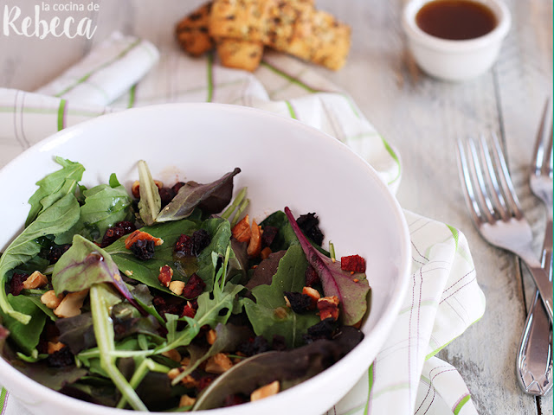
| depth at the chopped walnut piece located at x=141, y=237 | 37.1 cm. |
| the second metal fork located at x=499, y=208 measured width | 2.6 cm. |
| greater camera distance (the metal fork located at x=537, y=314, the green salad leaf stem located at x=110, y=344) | The metal fork. |
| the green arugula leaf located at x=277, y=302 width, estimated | 3.0 cm. |
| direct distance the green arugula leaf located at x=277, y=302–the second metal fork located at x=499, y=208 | 17.6 cm. |
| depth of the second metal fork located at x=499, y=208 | 48.0 cm. |
